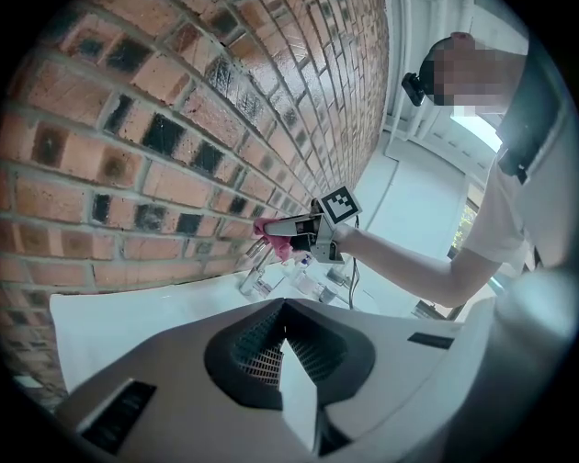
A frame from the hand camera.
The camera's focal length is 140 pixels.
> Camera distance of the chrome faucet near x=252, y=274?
It's 439 millimeters away.
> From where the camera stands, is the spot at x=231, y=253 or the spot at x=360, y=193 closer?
The spot at x=231, y=253 is closer to the camera.
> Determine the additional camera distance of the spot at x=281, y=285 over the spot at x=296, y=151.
Something like 327 millimeters.
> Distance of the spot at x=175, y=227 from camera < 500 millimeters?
yes
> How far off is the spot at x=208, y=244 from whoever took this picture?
I'd say 295 millimeters.
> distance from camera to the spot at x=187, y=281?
296 millimeters or so.
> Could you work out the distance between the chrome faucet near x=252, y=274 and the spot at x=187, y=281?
Close to 198 millimeters.
